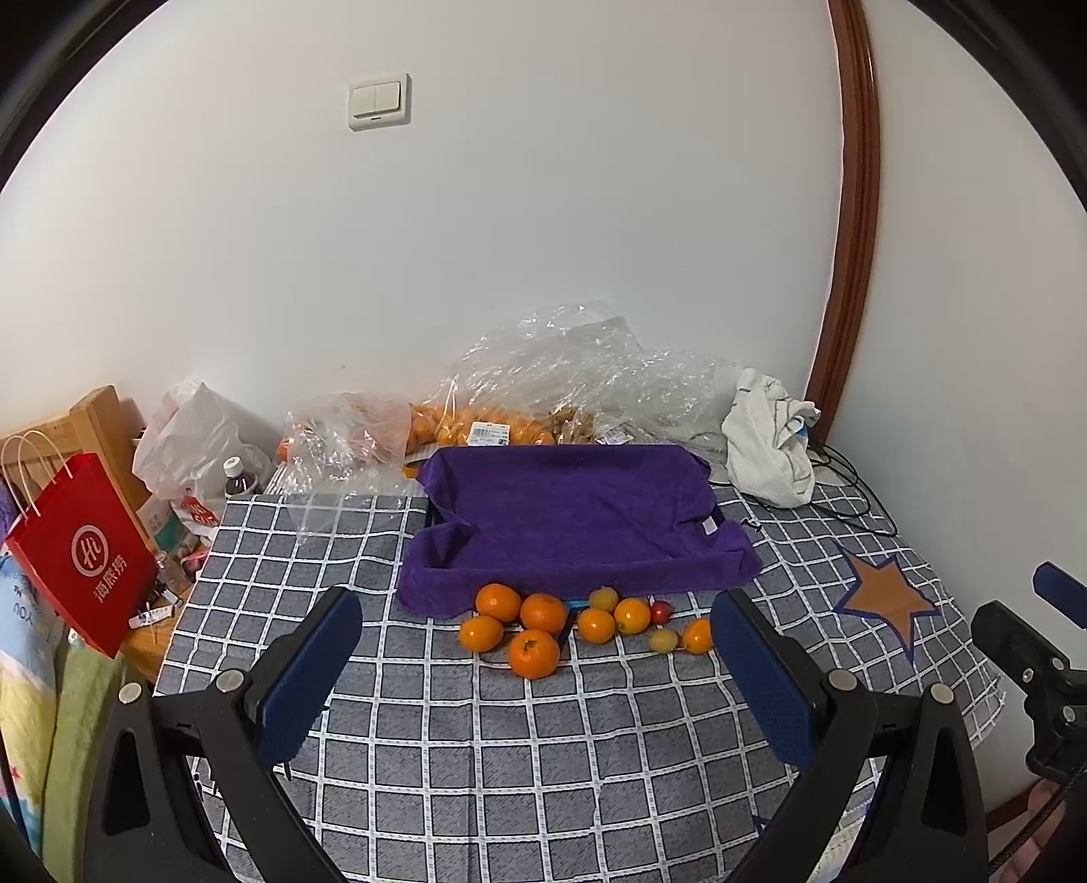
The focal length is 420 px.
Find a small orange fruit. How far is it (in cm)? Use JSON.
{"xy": [496, 599], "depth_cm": 35.1}
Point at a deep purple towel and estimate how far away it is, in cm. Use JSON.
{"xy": [564, 519], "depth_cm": 47.8}
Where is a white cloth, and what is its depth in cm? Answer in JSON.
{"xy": [768, 464], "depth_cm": 48.7}
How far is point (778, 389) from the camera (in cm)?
59.5
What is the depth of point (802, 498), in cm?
48.2
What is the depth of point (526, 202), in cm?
50.6
